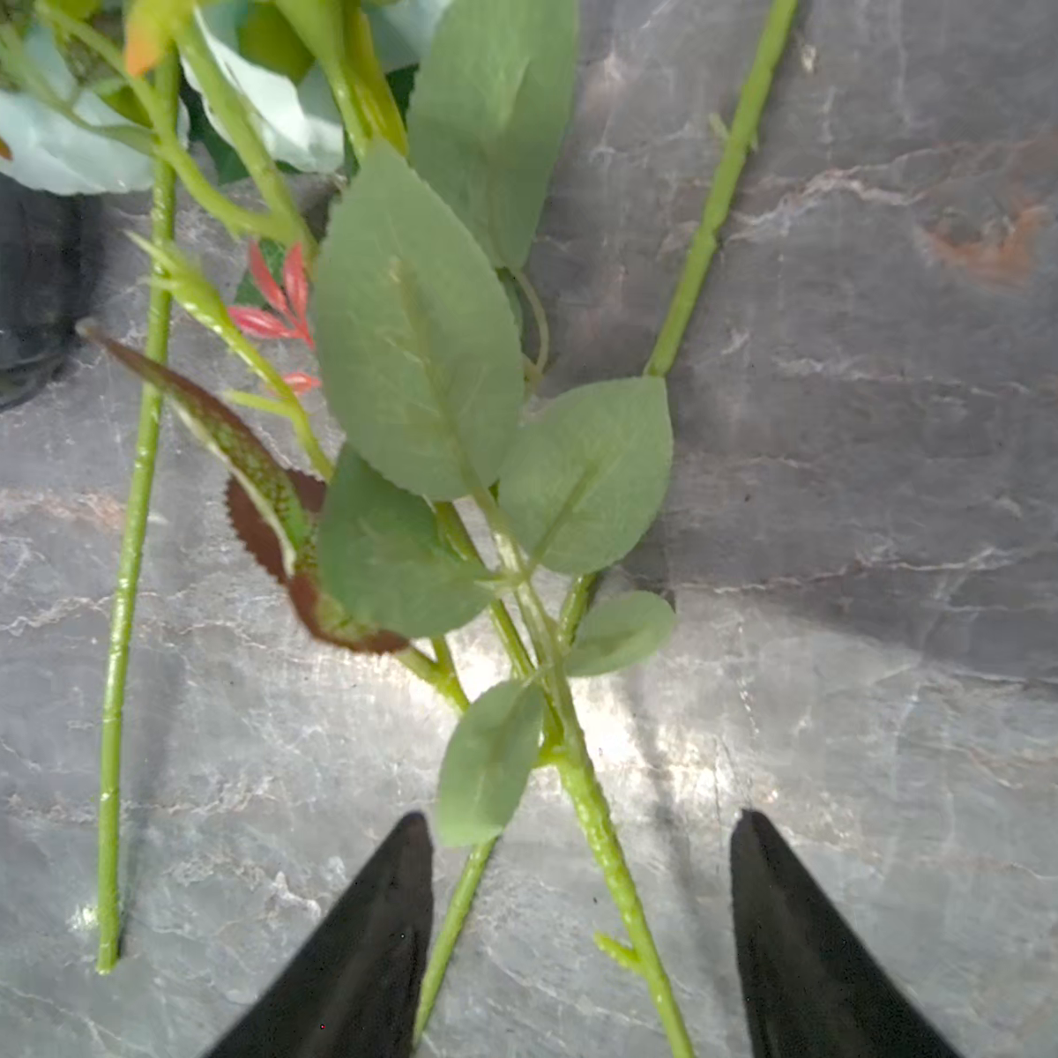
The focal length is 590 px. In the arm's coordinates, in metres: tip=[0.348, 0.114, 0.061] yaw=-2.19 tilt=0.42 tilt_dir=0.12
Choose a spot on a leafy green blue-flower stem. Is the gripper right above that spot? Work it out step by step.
Leafy green blue-flower stem: at (163, 207)
Spot straight below the gripper: (637, 708)
Error right in the picture: about -0.123 m
Error up in the picture: about 0.112 m
Picture right, in the arm's axes = (cos(yaw), sin(yaw)) = (cos(-2.19), sin(-2.19)) = (-0.580, -0.814)
Picture up, in the arm's axes = (-sin(yaw), cos(yaw)) = (0.814, -0.580)
Move = error right * picture right + error up * picture up = -0.123 * (-0.580, -0.814) + 0.112 * (0.814, -0.580) = (0.163, 0.035) m
Target = tip + move = (0.348, 0.114) + (0.163, 0.035) = (0.511, 0.149) m
Length of the move = sqrt(0.163^2 + 0.035^2) = 0.167 m
Lined up (within 0.02 m)? 0.167 >= 0.02, so no
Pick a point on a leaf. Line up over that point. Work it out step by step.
Leaf: at (498, 71)
Spot straight below the gripper: (637, 708)
Error right in the picture: about -0.028 m
Error up in the picture: about 0.127 m
Picture right, in the arm's axes = (cos(yaw), sin(yaw)) = (cos(-2.19), sin(-2.19)) = (-0.580, -0.814)
Picture up, in the arm's axes = (-sin(yaw), cos(yaw)) = (0.814, -0.580)
Move = error right * picture right + error up * picture up = -0.028 * (-0.580, -0.814) + 0.127 * (0.814, -0.580) = (0.120, -0.051) m
Target = tip + move = (0.348, 0.114) + (0.120, -0.051) = (0.468, 0.063) m
Length of the move = sqrt(0.120^2 + (-0.051)^2) = 0.130 m
Already lined up (within 0.02 m)? 0.130 >= 0.02, so no
